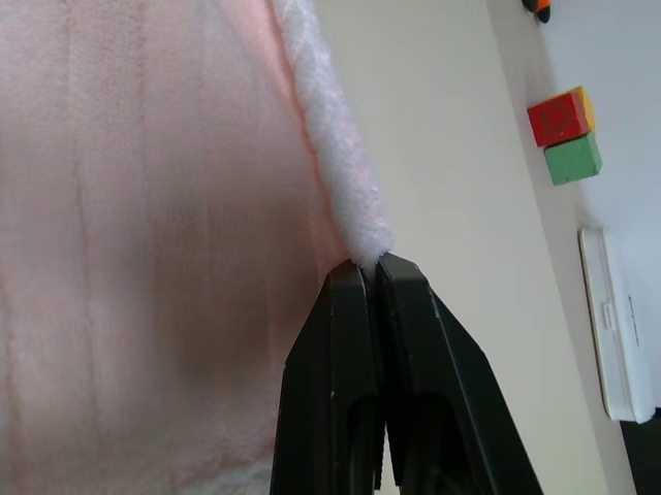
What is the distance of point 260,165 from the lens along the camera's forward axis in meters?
0.100

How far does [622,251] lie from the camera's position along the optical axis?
0.459m

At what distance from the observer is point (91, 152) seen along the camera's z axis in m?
0.079

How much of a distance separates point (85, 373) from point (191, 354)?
19 mm

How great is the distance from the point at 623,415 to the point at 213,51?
0.476 metres

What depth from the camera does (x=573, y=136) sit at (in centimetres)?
37.2

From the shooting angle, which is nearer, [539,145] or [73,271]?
[73,271]

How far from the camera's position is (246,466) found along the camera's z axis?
8.3 centimetres

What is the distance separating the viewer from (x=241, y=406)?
86 mm

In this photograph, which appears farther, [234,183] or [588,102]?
[588,102]

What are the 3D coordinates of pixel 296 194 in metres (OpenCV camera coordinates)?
(-0.007, -0.013, 0.102)

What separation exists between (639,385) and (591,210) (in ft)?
0.674

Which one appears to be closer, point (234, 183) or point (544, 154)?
point (234, 183)

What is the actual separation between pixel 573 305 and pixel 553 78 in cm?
29.1

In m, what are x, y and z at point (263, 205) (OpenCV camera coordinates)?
(-0.015, -0.010, 0.099)

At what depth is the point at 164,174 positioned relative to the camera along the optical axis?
88 millimetres

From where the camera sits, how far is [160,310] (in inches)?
3.20

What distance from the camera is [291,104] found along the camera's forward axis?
105 millimetres

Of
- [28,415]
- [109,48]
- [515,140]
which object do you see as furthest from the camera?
[515,140]

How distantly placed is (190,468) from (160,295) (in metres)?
0.034

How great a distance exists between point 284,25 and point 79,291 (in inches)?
3.31

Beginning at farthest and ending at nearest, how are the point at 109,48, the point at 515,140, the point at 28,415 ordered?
the point at 515,140 > the point at 109,48 > the point at 28,415

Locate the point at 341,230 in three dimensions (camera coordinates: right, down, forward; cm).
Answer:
(0.4, -0.4, 9.5)
